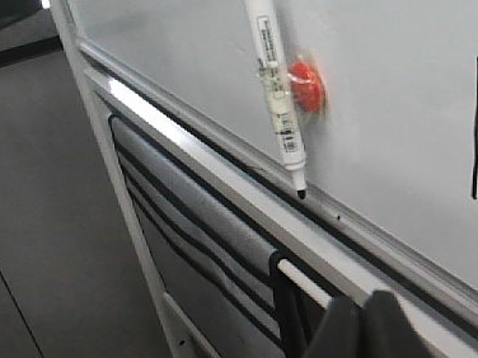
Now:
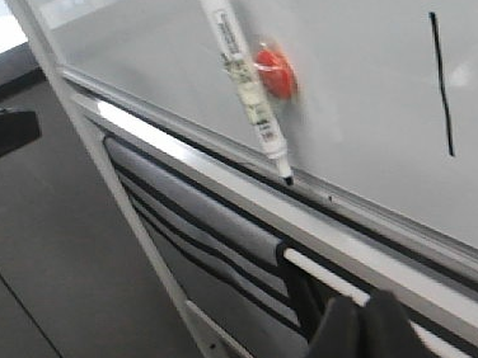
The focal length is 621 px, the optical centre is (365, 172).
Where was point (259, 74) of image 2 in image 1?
[291, 85]
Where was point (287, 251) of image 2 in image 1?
[282, 262]
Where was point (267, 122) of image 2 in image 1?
[291, 133]
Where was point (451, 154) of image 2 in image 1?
[473, 196]
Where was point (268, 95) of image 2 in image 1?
[296, 107]
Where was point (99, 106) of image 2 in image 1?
[111, 83]
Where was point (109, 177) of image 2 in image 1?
[109, 156]
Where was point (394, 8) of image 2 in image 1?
[442, 44]
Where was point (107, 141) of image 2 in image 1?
[113, 120]
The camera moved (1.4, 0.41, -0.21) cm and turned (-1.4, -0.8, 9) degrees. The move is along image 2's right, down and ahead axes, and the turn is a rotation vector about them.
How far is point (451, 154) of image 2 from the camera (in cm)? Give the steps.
Match in image 1: (473, 196)
Lens distortion: small
Corrected for the turn = (473, 196) rotated by (1.4, 0.8, -9) degrees = (483, 163)
Shift in x = 483 - 451 = 32 px
Pixels from centre = 483 - 365 = 118 px
Depth = (focal length × move right - pixels from centre × move ahead) / shift = (621 × 1.4 - 118 × (-0.21)) / 32 = (869.4 - (-24.78)) / 32 = 894.18 / 32 = 27.9 cm
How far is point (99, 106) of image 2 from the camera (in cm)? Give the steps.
Match in image 1: (111, 83)
Lens distortion: small
Corrected for the turn = (111, 83) rotated by (1.4, 0.8, -9) degrees = (108, 108)
Shift in x = 108 - 99 = 9 px, too small to triangulate
Estimated depth ≈ 70.5 cm
